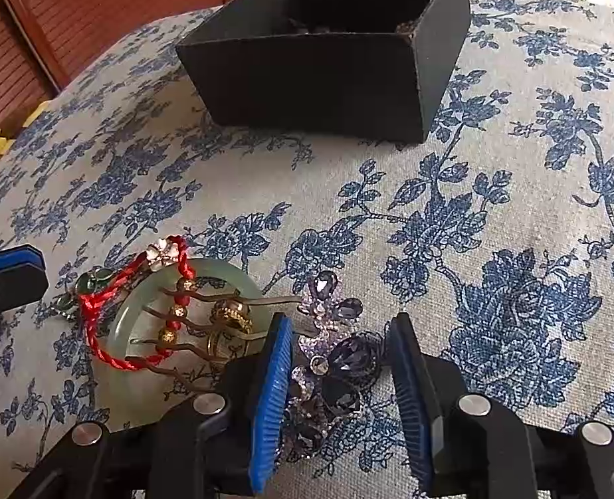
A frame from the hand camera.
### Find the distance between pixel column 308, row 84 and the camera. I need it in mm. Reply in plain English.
In camera coordinates, pixel column 308, row 84 has a depth of 173mm.

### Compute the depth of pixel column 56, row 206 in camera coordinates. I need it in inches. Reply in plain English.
The camera sees pixel column 56, row 206 at a depth of 9.5in.

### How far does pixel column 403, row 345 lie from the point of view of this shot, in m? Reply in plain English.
From the lens, pixel column 403, row 345 is about 0.105m away.

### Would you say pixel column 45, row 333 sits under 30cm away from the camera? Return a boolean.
true

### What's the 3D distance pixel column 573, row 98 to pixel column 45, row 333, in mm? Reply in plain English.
The distance from pixel column 573, row 98 to pixel column 45, row 333 is 298mm.

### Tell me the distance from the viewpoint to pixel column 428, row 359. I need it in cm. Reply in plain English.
Pixel column 428, row 359 is at a depth of 9.8cm.

